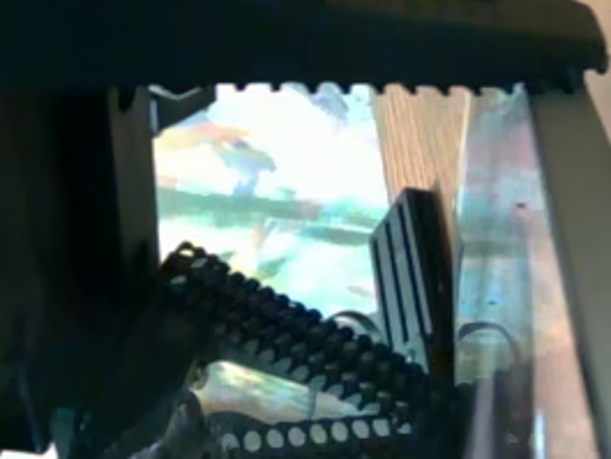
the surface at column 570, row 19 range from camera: 8.2 centimeters
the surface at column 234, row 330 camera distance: 15.7 centimeters
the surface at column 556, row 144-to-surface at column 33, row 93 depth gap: 3.5 centimeters
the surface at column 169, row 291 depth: 16.3 centimeters
